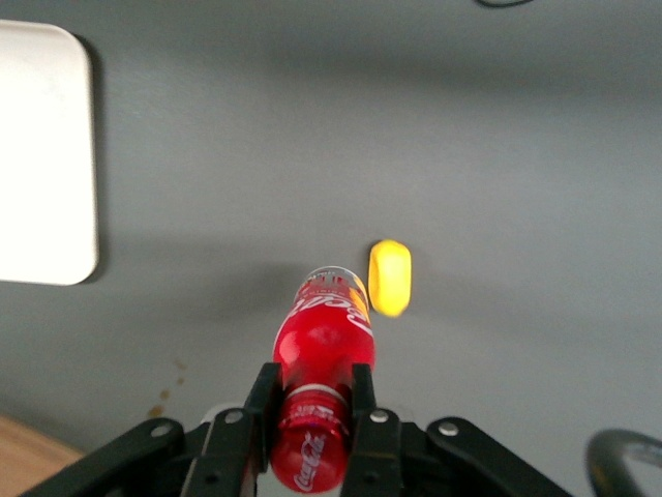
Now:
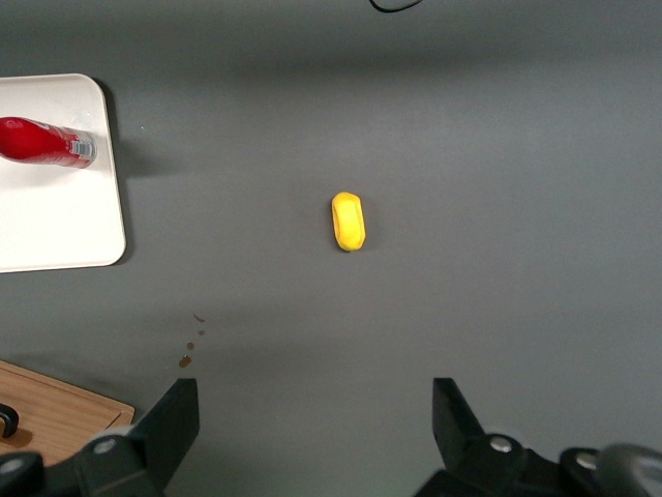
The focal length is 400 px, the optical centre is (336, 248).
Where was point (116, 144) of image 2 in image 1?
[99, 129]
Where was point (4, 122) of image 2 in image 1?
out of view
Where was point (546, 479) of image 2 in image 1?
on the gripper
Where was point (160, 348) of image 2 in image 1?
[127, 392]
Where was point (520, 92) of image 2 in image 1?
[642, 142]
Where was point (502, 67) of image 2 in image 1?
[625, 106]
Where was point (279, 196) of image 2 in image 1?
[304, 229]
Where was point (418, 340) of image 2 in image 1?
hidden
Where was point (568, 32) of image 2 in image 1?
out of view
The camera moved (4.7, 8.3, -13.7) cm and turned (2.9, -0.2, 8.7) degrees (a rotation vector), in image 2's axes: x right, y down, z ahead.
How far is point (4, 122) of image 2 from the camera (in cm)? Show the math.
In image 1: out of view, so can't triangulate
Depth ≈ 42.7 cm
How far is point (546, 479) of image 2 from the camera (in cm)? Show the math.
In image 1: it moves with the camera, so can't triangulate
Depth ≈ 9.0 cm
